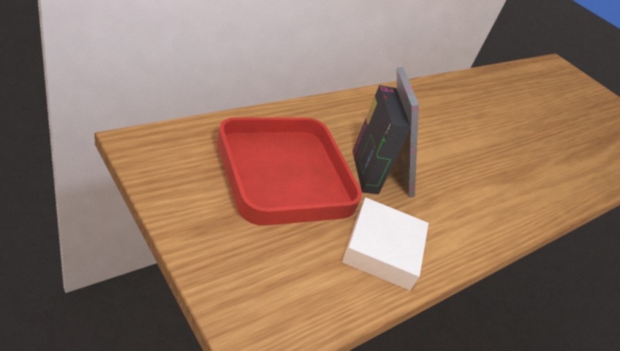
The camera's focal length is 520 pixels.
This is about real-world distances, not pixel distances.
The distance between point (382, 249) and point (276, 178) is 0.225 metres.
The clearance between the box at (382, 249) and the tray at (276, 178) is 0.006 metres.
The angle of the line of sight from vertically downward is 50°.
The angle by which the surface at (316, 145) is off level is 0°.
